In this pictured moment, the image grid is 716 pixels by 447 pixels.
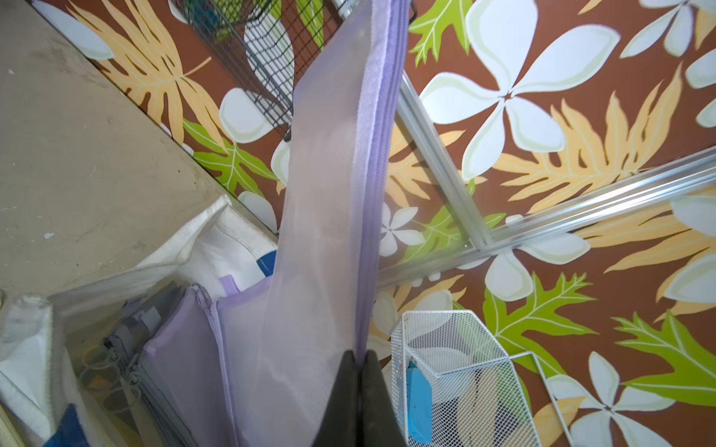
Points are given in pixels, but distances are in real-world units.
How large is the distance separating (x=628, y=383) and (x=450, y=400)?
0.647ft

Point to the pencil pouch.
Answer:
(329,193)

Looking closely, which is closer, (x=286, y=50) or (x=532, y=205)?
(x=286, y=50)

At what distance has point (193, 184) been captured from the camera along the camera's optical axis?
0.459 metres

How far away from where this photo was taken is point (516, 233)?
1.459ft

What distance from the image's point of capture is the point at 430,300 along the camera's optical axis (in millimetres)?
505

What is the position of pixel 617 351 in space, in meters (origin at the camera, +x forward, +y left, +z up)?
(0.286, -0.299, -0.137)

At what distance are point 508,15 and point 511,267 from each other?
34.7cm

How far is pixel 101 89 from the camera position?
395 millimetres

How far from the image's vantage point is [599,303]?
327 millimetres

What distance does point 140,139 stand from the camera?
1.359 ft

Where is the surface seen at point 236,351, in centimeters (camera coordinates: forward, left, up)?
(27.3, 13.1, -13.1)

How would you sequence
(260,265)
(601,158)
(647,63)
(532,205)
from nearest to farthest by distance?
1. (260,265)
2. (647,63)
3. (601,158)
4. (532,205)

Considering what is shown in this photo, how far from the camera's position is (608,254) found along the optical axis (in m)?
0.360

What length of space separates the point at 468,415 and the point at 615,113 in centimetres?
42.4

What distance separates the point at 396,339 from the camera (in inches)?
12.47

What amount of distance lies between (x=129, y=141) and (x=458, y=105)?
51.2 cm

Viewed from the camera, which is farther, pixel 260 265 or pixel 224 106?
pixel 224 106
